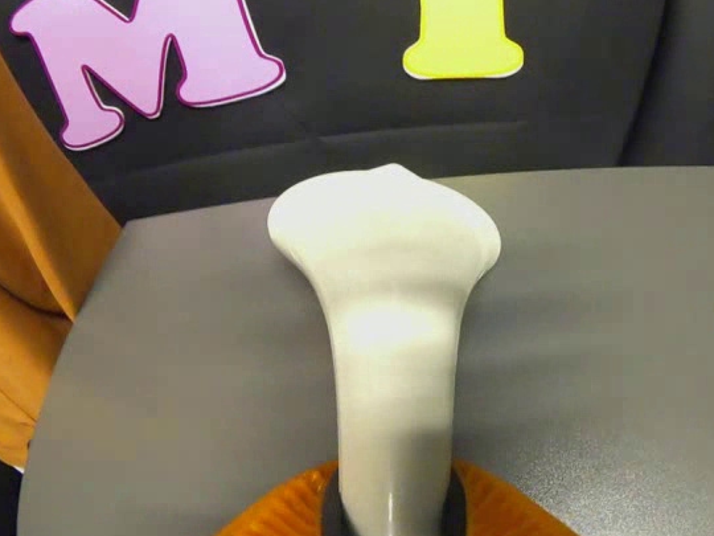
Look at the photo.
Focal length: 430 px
Query: Depth to the grey table at pixel <668, 352>, please. Answer in centimetres. Tell me briefly.
Result: About 15.6 cm.
Query: Please identify which of the booth wall at pixel <668, 21> and pixel <607, 134> is nearest the camera. Reply in plain English.
Result: The booth wall at pixel <668, 21>, by the look of it.
Query: Can you tell how far pixel <690, 498> is from the camera? Answer in centimetres. Answer in a sentence.
Result: The camera is 10.7 cm from pixel <690, 498>.
Query: Next, the distance between pixel <410, 21> and the booth wall at pixel <668, 21>. Answer in centimetres. Tell me briefly.
Result: Around 40.8 cm.
Query: How far away from the viewer does pixel <413, 118> sit? Answer in centimetres. Tell me briefly.
Result: Maybe 58.5 cm.
Query: From the camera's point of view, is pixel <109, 131> or pixel <202, 282> farther away? Answer in a sentence.
Result: Pixel <109, 131> is further away.
